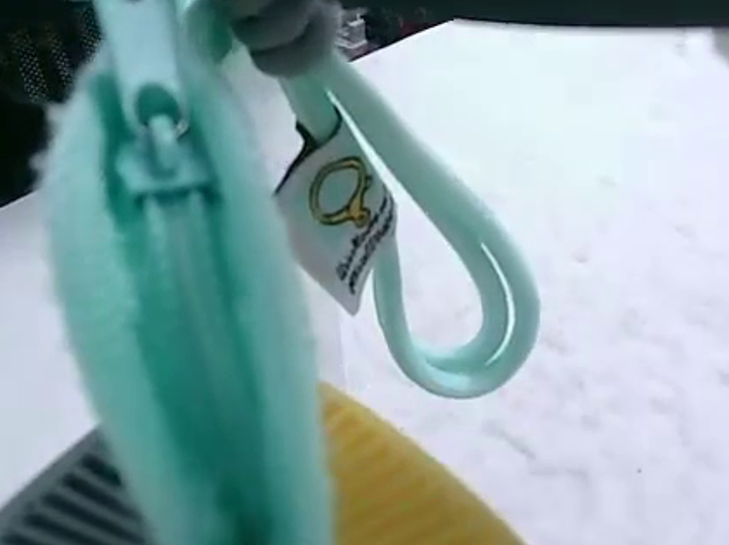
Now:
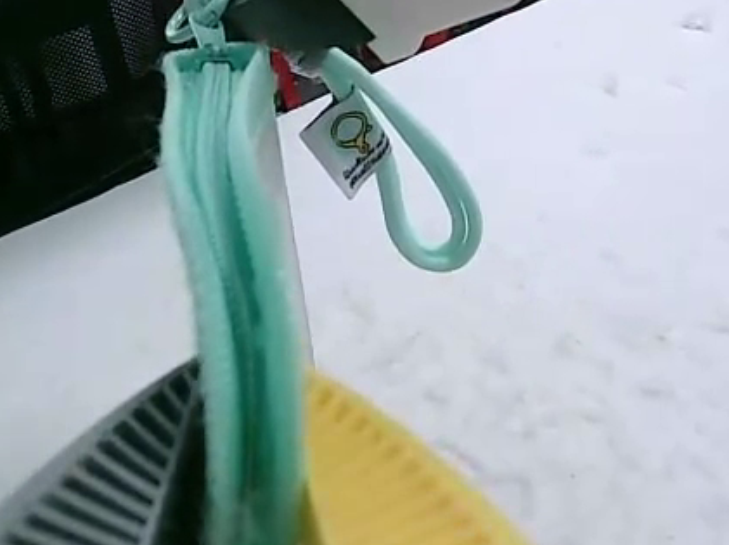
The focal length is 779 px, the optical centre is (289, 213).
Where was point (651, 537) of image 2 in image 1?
out of view
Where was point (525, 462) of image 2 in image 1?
[587, 452]
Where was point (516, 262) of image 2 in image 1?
[577, 233]
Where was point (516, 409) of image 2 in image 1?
[578, 393]
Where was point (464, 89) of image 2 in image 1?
[520, 47]
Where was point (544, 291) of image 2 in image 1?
[608, 265]
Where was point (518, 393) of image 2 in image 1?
[579, 376]
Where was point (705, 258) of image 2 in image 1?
out of view
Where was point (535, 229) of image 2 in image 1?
[598, 197]
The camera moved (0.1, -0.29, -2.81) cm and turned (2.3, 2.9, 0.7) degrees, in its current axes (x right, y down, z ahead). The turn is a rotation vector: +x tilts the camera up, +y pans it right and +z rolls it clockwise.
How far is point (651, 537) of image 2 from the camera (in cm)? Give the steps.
Same point in image 1: out of view, so can't triangulate
Depth by eye ≈ 29.2 cm
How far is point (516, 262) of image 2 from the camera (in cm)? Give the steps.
Same point in image 1: (577, 233)
Lens distortion: small
With the camera's turn undone = (577, 233) rotated by (-2.3, -2.9, -0.7) degrees = (534, 261)
Disparity in x = 534 - 516 = 18 px
Pixels from centre = 534 - 289 = 245 px
Depth = (focal length · move right - pixels from centre · move ahead) / disparity = (779 · 0.1 - 245 · (-2.81)) / 18 = (77.9 - (-688.45)) / 18 = 766.35 / 18 = 42.6 cm
